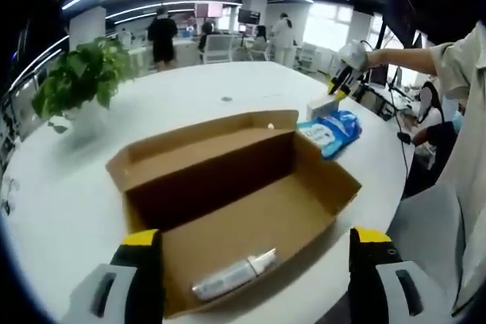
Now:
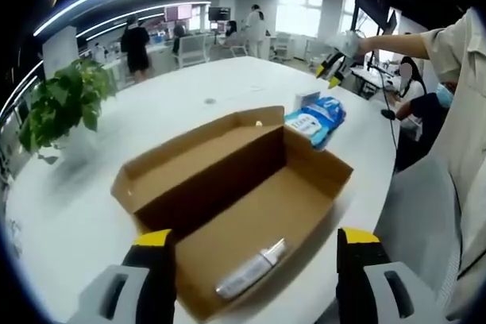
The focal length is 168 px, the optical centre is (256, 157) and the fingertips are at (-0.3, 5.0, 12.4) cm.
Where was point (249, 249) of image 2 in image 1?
[237, 252]
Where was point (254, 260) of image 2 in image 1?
[239, 266]
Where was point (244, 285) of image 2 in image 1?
[223, 289]
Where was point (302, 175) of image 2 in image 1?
[308, 186]
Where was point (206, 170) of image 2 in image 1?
[207, 162]
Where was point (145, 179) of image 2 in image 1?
[146, 162]
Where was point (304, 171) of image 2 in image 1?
[310, 182]
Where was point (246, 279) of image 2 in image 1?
[226, 284]
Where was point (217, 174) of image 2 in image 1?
[220, 168]
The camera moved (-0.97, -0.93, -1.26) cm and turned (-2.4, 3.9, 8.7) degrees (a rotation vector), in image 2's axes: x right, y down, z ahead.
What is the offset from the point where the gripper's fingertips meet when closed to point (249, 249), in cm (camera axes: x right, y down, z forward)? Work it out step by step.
Same point in image 1: (237, 252)
Lens distortion: too large to triangulate
Depth by eye: about 22.6 cm
Right of the camera: about -1.1 cm
Down from the camera: about 13.9 cm
From the fingertips = (right, down, depth) - fingertips = (-1.1, 13.9, 22.6) - (-0.3, 5.0, 12.4) = (-0.8, 8.9, 10.2) cm
Would the fingertips close on that exact spot? no
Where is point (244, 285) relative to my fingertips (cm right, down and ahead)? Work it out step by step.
Same point in image 1: (223, 289)
Lens distortion: large, but it mostly cancels out here
With the camera's turn undone = (223, 289) rotated by (2.4, -3.9, -8.7) degrees = (232, 284)
Shift in x = 232 - 244 = -12 px
Pixels from centre = 232 - 256 = -24 px
Depth = (focal length * move right - pixels from centre * move ahead) / shift = (168 * (-0.97) - (-24) * (-1.26)) / (-12) = (-162.96 - 30.24) / (-12) = -193.2 / (-12) = 16.1 cm
Right of the camera: about -1.4 cm
Down from the camera: about 15.6 cm
From the fingertips = (right, down, depth) - fingertips = (-1.4, 15.6, 16.1) - (-0.3, 5.0, 12.4) = (-1.1, 10.6, 3.7) cm
Would the fingertips close on that exact spot? no
